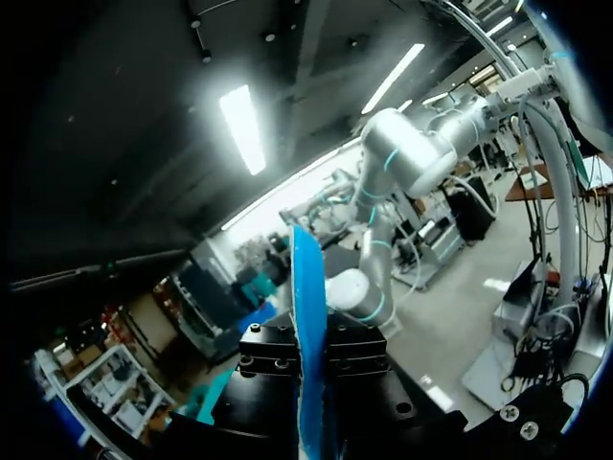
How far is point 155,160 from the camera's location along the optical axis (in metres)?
2.02

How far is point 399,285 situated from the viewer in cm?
207.4

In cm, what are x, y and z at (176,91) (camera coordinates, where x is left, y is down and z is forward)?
(159.2, -167.5, 143.5)

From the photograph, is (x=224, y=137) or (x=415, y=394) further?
(x=224, y=137)

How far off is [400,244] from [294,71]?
2.75 metres

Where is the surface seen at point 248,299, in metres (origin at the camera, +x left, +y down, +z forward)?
(0.712, 0.658, 2.002)

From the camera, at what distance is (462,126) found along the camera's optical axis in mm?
313

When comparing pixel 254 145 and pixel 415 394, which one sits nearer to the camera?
pixel 415 394

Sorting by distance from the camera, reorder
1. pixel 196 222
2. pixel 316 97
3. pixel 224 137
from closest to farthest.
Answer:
pixel 224 137 < pixel 316 97 < pixel 196 222

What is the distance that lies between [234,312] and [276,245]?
451.8 cm

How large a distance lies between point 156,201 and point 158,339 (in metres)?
2.64

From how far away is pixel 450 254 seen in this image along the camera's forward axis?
1.72 meters

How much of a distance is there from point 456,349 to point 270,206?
5.93 m

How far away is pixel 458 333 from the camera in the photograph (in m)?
1.01

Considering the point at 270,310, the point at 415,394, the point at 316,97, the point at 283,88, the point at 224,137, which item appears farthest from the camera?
the point at 316,97

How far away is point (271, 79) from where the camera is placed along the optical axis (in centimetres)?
223.6

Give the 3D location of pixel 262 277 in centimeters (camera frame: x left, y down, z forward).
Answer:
(56.7, 43.0, 210.4)

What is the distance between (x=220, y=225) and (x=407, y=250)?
5.47m

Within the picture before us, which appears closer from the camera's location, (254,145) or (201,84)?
(201,84)

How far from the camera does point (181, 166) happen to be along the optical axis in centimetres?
287.2

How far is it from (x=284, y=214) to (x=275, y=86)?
234.3 centimetres

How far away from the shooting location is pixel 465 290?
1283 mm

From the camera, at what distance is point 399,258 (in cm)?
245.2
